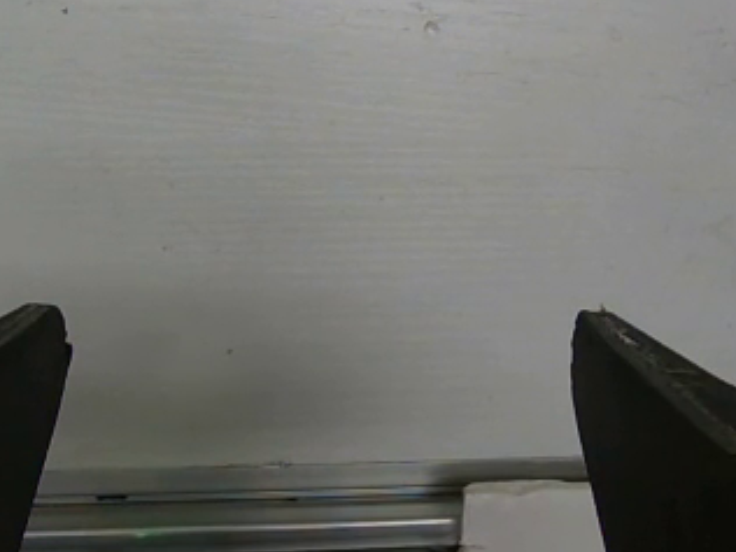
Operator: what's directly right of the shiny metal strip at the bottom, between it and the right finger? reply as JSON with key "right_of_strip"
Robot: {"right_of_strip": "a white block-like piece with a rough top edge"}
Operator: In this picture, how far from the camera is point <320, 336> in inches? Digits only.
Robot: 10.7
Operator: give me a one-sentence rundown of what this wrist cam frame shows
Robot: Two black gripper fingers sit at the left and right edges in front of a plain, scuffed whitish surface, with a shiny metal strip and a white piece along the bottom.
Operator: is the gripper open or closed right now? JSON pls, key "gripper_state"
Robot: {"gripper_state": "open"}
